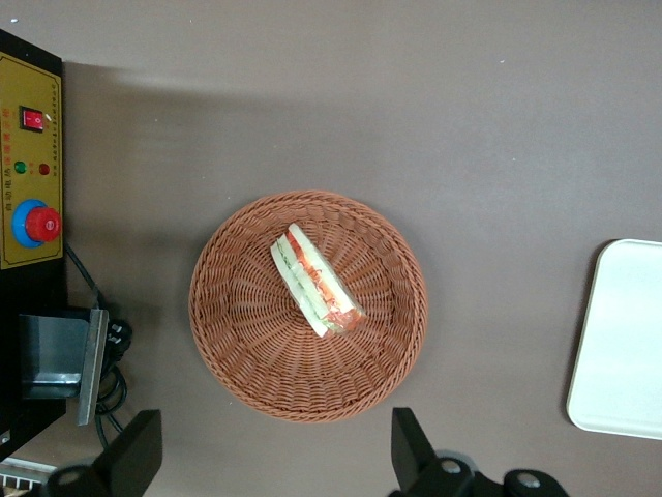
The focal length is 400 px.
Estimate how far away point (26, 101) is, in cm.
45.7
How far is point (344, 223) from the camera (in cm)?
50.2
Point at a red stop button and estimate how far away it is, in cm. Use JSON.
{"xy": [31, 223], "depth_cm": 46.6}
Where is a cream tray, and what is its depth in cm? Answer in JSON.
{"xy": [621, 342], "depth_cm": 53.1}
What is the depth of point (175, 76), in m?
0.514
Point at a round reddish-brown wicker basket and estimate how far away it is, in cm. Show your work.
Pixel: (238, 352)
Edge pixels: (224, 222), (392, 390)
Size in pixels = √((392 - 224)² + (390 - 222)²) = 238 px
Physical size ≈ 29.2 cm
Distance = focal length · physical size / size in pixels = 400 · 29.2 / 238 = 49.1 cm
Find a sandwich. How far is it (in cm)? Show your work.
Pixel: (312, 282)
Edge pixels: (293, 296), (332, 268)
Size in pixels = √((332 - 293)² + (296 - 268)²) = 48 px
Physical size ≈ 5.2 cm
Distance = focal length · physical size / size in pixels = 400 · 5.2 / 48 = 43.3 cm
